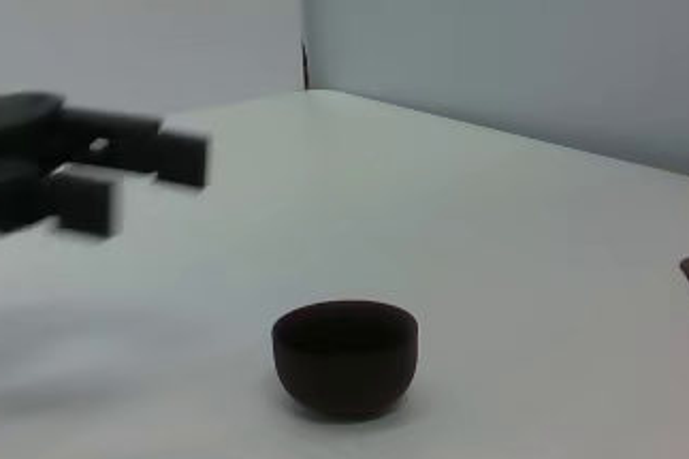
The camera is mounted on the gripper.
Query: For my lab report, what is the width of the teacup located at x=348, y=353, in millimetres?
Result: Somewhere near 49 millimetres.
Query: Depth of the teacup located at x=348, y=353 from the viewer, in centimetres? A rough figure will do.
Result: Maybe 46 centimetres.
